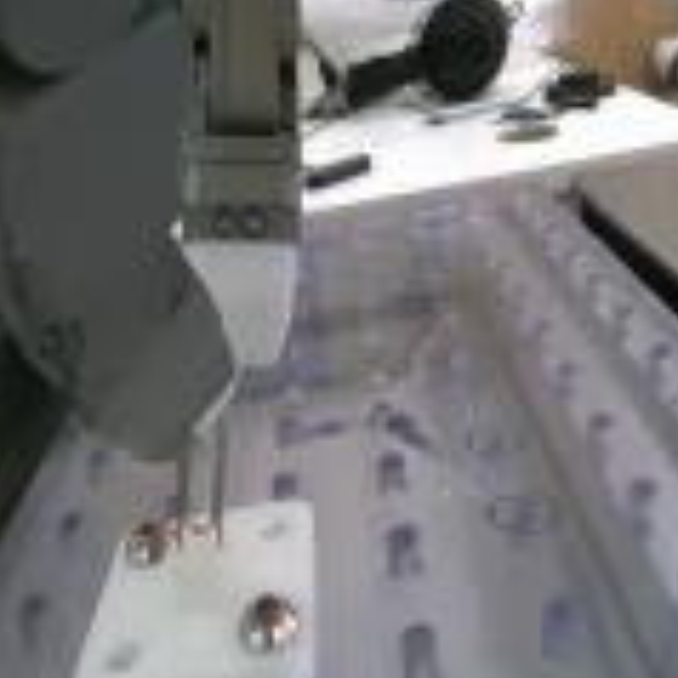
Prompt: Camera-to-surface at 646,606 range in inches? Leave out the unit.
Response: 5.3

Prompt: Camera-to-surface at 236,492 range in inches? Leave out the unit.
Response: 7.3

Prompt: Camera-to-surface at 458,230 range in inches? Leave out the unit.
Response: 12.5

